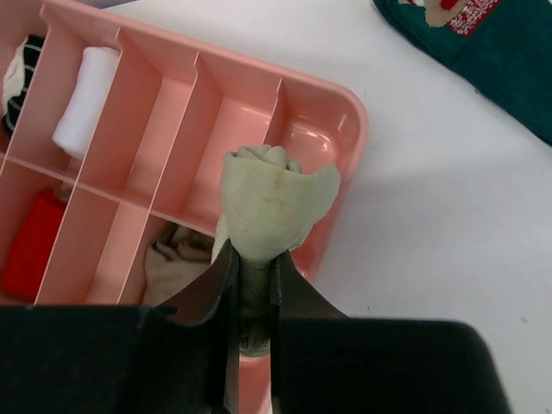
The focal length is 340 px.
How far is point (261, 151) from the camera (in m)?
0.140
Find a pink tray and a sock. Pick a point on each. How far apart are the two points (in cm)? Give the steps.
Pink tray: pixel (153, 148), depth ≈ 30.3 cm
Sock: pixel (21, 276), depth ≈ 26.6 cm
Offset across the image ≈ 14.3 cm
Depth offset = 30.3 - 26.6 = 3.7 cm
Distance = sqrt(offset across the image^2 + depth offset^2) = sqrt(14.3^2 + 3.7^2) = 14.8 cm
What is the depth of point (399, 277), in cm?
28.6
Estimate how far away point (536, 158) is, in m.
0.276
